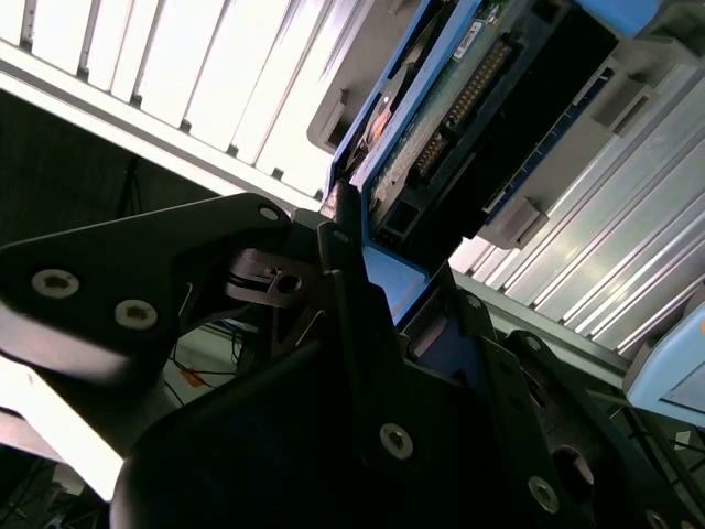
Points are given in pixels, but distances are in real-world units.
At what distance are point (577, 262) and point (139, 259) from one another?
40.8 centimetres

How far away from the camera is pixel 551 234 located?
1.272 ft

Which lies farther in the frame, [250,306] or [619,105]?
[619,105]

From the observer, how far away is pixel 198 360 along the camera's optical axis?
4.701 ft

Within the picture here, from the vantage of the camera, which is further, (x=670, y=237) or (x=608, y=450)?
(x=670, y=237)

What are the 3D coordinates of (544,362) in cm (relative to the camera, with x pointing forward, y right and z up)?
(11.7, 5.2, -2.7)

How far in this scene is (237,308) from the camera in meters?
0.113

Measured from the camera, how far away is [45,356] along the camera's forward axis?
66 mm

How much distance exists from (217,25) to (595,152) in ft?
0.981

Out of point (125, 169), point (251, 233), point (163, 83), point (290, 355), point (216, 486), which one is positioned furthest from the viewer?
point (125, 169)

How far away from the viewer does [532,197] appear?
0.360m

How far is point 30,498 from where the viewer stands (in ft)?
6.100

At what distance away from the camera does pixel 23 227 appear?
1.333 metres

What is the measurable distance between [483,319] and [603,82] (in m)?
0.255

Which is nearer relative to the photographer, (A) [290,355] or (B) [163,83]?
(A) [290,355]

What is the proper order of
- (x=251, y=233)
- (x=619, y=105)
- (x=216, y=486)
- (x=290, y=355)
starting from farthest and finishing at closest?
(x=619, y=105)
(x=251, y=233)
(x=290, y=355)
(x=216, y=486)

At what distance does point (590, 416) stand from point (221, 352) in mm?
1407

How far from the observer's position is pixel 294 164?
358 millimetres

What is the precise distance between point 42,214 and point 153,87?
1256 mm

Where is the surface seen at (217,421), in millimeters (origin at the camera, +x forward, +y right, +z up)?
(63, -19, -23)

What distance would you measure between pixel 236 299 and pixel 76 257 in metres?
0.043

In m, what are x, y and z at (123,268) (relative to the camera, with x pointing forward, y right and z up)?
(0.077, -0.040, -0.001)

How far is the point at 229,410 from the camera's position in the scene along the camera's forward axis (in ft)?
0.213
